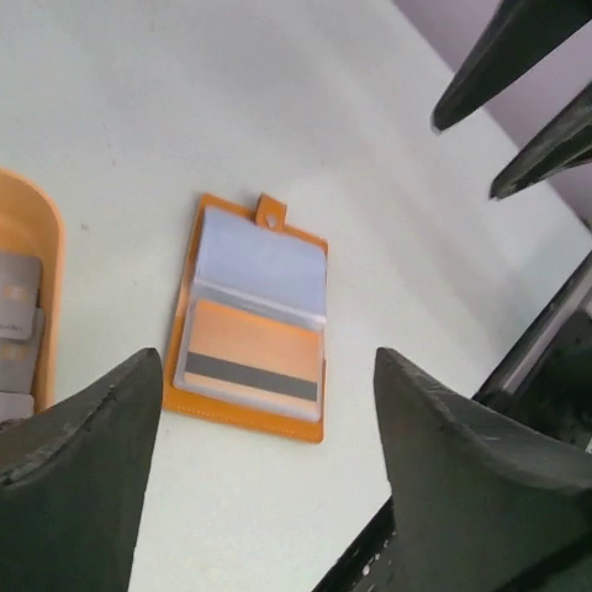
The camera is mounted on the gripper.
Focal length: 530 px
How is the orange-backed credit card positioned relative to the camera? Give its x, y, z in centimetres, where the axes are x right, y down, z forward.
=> [-1.2, 3.6, 32.3]
